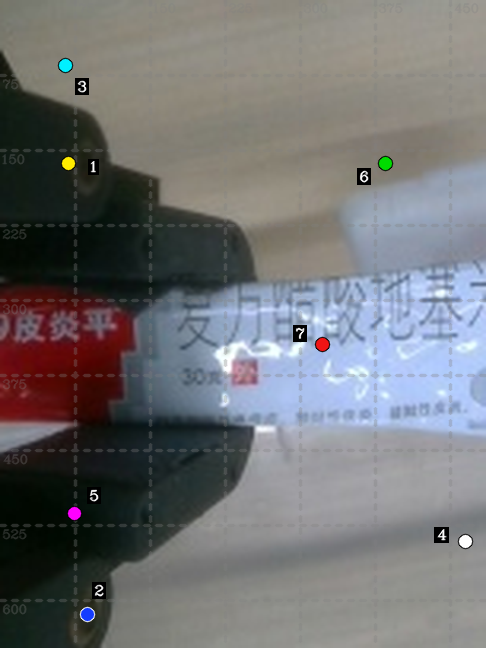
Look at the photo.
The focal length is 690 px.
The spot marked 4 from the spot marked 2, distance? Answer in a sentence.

The estimated distance from the spot marked 2 to the spot marked 4 is 220 millimetres.

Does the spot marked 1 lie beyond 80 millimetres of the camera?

no

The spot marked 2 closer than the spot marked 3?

yes

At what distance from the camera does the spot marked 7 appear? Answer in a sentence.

The spot marked 7 has a depth from the camera of 89 millimetres.

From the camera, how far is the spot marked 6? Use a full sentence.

The distance from the camera to the spot marked 6 comes out to 237 millimetres.

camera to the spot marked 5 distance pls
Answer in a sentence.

The picture puts the spot marked 5 at a depth of 76 millimetres.

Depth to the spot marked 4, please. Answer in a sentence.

The estimated depth of the spot marked 4 from the camera is 262 millimetres.

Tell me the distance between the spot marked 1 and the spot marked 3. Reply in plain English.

Straight-line distance, the spot marked 1 to the spot marked 3: 193 millimetres.

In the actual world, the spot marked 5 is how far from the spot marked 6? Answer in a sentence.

The segment joining the spot marked 5 and the spot marked 6 has a length of 190 millimetres.

